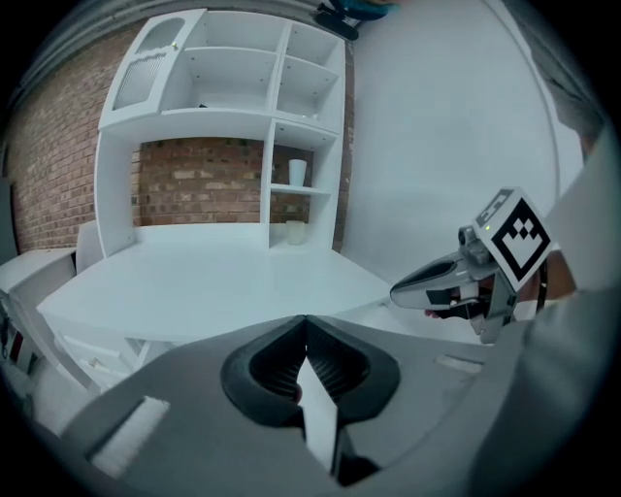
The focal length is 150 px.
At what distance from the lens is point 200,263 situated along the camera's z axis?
0.397 metres

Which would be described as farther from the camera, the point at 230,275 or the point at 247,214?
the point at 247,214

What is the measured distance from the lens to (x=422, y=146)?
19.86 inches

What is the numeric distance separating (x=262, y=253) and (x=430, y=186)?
30.56 inches

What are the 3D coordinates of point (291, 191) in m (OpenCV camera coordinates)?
(-0.074, -0.235, 0.607)

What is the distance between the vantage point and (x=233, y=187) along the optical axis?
69.7cm

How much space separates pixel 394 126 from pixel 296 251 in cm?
85.7

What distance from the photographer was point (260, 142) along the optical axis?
675 millimetres

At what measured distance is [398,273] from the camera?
2.328ft

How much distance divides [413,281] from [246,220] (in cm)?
80.0

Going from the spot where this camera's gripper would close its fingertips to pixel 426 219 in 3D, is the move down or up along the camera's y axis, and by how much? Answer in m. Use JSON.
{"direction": "up", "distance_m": 0.174}

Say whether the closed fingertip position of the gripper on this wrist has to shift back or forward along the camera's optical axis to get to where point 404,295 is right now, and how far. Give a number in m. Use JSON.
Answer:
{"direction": "forward", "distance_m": 0.048}

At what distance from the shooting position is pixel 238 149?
25.38 inches

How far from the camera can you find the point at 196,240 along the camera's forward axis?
607 mm

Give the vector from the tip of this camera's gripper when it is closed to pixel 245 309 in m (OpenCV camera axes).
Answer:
(-0.126, 0.066, 0.141)

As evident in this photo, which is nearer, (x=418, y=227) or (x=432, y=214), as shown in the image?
(x=432, y=214)

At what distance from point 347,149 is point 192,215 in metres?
1.049

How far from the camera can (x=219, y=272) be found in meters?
0.366

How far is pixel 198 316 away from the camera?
208 millimetres

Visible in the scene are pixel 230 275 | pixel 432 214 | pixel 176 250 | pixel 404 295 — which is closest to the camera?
pixel 404 295

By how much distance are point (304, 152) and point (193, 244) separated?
0.764 meters

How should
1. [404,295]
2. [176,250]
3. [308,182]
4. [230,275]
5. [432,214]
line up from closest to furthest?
[404,295], [230,275], [176,250], [432,214], [308,182]

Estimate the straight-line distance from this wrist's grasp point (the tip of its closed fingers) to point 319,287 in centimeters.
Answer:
24.6

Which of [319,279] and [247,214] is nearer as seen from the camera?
[319,279]

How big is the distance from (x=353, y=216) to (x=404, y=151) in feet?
1.673

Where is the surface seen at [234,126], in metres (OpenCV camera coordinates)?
(-0.304, -0.490, 0.461)

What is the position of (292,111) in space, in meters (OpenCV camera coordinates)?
(-0.086, -0.721, 0.613)
